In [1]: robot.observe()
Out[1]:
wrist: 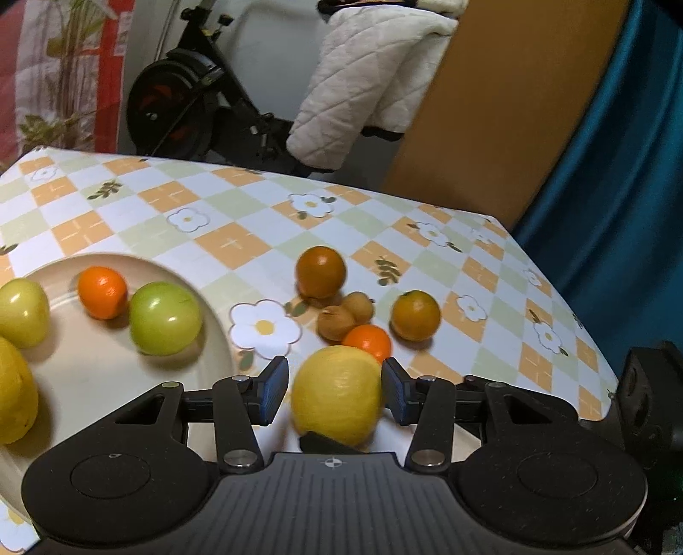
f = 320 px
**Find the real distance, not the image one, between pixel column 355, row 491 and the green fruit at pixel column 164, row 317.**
0.154 m

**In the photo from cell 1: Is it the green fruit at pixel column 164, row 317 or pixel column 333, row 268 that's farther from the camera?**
pixel column 333, row 268

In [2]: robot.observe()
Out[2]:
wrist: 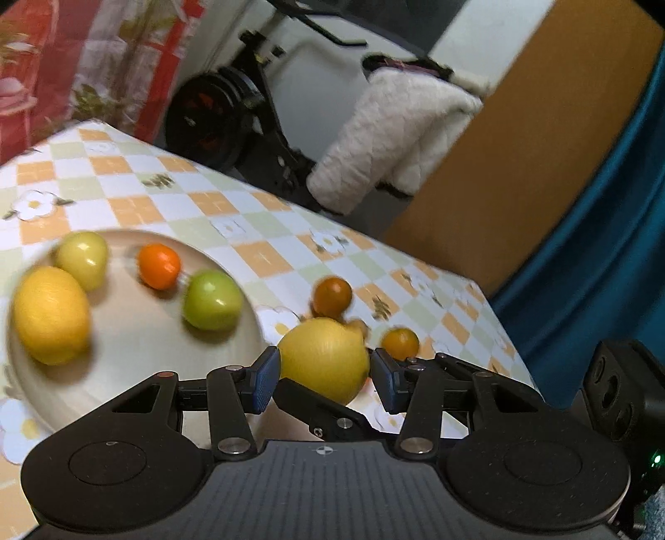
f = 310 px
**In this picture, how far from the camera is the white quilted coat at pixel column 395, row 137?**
0.740 m

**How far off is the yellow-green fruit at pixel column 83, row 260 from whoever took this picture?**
0.169 m

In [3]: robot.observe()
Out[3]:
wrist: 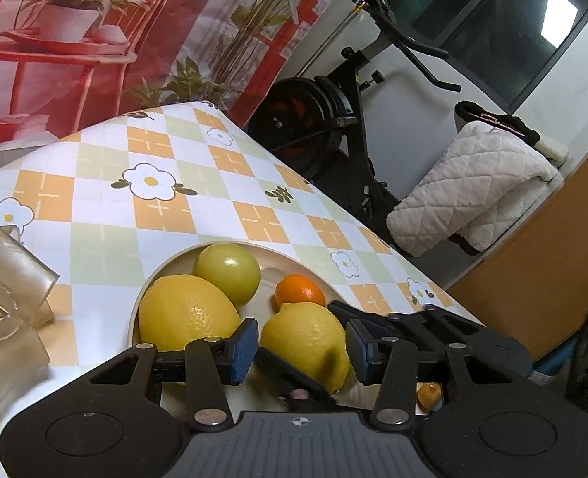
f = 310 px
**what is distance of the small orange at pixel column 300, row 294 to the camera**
0.234 m

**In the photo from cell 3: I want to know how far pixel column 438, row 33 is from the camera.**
1.163 m

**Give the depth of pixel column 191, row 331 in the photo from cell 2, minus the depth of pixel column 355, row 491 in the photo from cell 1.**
0.174 m

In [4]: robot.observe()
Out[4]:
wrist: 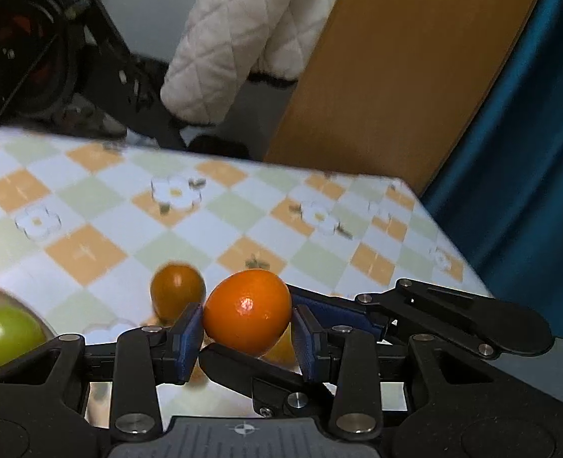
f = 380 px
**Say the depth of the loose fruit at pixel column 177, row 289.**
0.264 m

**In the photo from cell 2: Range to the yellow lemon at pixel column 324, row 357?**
0.157 m

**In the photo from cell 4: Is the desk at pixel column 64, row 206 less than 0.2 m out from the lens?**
no

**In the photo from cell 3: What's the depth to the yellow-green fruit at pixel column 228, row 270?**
0.194 m

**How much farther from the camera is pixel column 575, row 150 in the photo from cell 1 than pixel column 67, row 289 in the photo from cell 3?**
0.314 m

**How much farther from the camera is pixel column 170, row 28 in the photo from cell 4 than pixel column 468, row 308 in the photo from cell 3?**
0.420 m

